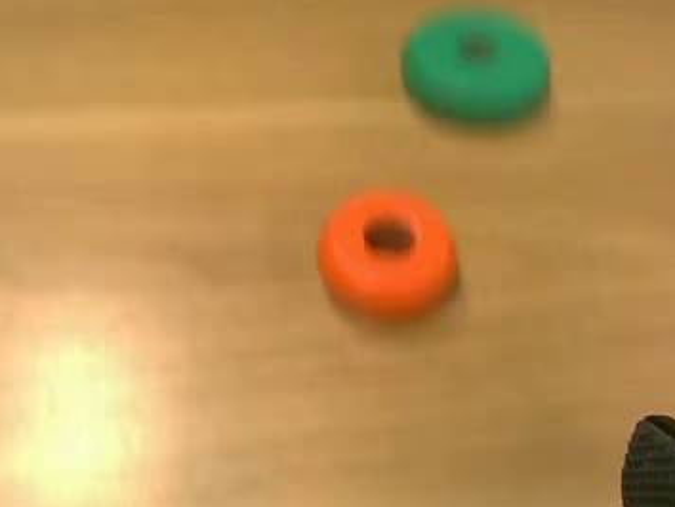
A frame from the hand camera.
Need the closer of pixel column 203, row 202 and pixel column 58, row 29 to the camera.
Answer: pixel column 203, row 202
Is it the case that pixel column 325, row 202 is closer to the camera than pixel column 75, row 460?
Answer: no
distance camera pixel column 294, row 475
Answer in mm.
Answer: 206
